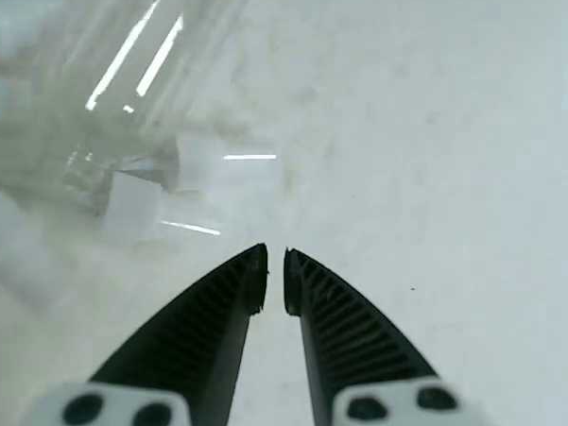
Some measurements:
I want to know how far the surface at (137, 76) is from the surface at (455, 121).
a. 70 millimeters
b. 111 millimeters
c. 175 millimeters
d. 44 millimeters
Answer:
c
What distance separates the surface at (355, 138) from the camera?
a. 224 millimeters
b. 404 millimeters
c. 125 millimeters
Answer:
a
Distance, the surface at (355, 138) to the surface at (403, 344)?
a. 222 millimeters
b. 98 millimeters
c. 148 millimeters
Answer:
c
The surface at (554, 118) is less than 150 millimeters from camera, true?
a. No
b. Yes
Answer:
a
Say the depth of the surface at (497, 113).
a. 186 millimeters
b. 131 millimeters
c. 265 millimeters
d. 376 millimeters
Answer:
c
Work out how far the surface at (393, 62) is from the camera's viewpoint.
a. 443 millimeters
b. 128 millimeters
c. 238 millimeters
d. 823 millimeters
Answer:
c
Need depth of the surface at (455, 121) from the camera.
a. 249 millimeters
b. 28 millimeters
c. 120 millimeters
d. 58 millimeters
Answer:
a
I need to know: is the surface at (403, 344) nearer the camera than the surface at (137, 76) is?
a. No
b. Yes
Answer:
b
